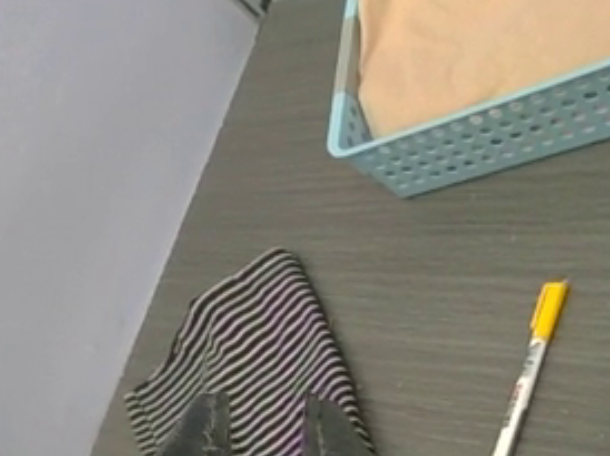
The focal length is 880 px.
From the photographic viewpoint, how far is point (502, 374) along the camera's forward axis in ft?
1.89

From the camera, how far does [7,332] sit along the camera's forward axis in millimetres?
821

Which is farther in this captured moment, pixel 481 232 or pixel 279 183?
pixel 279 183

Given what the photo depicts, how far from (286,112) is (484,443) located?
42.3cm

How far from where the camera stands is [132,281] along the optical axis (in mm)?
922

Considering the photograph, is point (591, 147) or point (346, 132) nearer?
point (591, 147)

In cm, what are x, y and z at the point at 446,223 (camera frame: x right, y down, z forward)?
(10.7, -0.2, 67.2)

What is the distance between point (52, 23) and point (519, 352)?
0.55 meters

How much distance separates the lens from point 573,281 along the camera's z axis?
22.77 inches

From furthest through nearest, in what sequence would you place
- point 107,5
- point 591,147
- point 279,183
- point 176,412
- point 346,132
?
point 107,5
point 279,183
point 176,412
point 346,132
point 591,147

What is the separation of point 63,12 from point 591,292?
0.57 meters

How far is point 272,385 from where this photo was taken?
687 millimetres

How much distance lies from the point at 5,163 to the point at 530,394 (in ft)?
1.74

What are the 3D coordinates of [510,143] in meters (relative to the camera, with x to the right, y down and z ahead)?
(0.145, -0.058, 0.628)

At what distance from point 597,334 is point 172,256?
461 millimetres

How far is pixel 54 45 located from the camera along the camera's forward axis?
85.9 cm

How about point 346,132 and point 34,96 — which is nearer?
point 346,132

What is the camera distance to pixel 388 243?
2.294 ft

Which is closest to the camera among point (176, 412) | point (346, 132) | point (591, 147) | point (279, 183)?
point (591, 147)

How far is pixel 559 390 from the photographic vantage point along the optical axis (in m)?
0.55

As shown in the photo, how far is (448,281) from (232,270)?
0.782 ft

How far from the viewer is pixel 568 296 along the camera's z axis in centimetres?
57.5

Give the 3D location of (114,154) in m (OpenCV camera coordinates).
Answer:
(-0.197, -0.075, 0.907)
